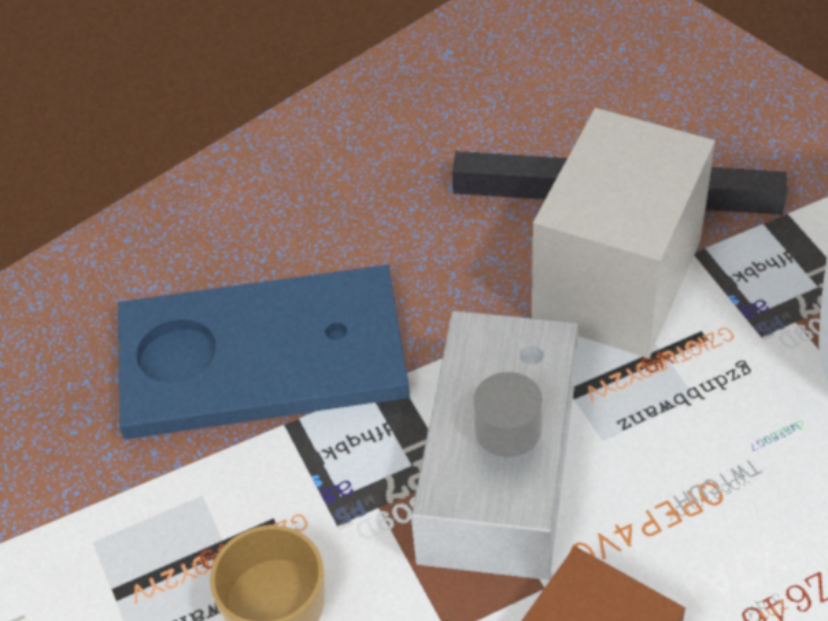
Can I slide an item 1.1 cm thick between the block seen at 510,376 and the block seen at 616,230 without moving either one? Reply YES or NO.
YES
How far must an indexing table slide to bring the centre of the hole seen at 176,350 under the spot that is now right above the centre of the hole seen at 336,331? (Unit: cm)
5.8
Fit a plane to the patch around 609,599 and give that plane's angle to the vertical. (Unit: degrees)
90
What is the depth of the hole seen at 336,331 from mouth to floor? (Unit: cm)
0.5
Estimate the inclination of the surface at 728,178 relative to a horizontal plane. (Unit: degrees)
0
